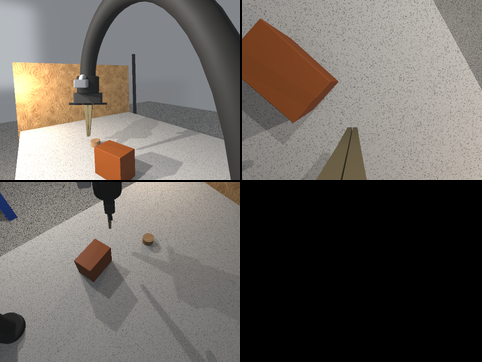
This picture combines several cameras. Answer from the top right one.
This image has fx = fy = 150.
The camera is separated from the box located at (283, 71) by 0.18m.
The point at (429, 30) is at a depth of 0.26m.
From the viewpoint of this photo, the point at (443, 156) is 0.28m away.
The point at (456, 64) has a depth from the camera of 0.27m.
